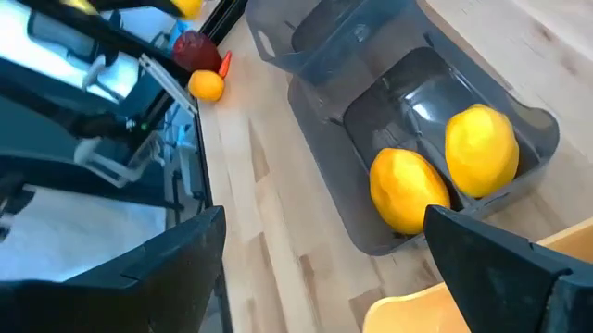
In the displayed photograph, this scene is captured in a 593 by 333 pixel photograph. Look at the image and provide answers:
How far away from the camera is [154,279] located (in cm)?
6.4

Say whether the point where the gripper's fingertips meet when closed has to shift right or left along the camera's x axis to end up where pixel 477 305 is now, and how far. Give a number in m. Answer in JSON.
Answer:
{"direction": "right", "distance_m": 0.037}

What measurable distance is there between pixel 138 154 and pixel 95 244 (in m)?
0.673

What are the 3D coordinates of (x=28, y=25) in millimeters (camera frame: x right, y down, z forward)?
(-2427, -1258, 2645)

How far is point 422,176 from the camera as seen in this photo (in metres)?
0.230

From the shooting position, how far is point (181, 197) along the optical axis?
7.590ft

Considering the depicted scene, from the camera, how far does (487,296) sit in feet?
0.251

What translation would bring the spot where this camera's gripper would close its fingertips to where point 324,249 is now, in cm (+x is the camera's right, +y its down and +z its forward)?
(1.4, 7.0, 21.7)

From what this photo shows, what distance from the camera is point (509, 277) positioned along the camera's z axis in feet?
0.228

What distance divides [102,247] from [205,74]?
1904 millimetres

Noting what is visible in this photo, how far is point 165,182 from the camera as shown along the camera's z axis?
90.34 inches

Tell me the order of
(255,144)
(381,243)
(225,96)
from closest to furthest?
(381,243), (255,144), (225,96)

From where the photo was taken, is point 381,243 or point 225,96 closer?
point 381,243

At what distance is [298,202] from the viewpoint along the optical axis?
368mm

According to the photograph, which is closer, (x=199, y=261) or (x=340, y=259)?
(x=199, y=261)

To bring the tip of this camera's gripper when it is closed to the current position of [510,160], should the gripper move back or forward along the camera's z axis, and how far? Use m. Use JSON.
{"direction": "forward", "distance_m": 0.084}

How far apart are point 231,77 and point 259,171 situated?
0.220 metres

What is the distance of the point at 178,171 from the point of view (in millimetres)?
2279

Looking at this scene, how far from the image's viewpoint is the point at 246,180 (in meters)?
0.446

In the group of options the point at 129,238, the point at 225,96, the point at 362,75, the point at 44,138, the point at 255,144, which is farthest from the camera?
the point at 129,238

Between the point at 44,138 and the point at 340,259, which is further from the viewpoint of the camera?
the point at 44,138

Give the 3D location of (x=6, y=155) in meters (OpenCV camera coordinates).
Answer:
(-1.485, -0.058, 1.495)

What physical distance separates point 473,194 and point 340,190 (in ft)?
0.329

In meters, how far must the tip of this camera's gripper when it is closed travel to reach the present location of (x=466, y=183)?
0.146

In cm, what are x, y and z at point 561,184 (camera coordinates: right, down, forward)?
(18.1, 1.2, 20.9)

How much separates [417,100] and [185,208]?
2.214 meters

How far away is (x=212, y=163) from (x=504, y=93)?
0.424 m
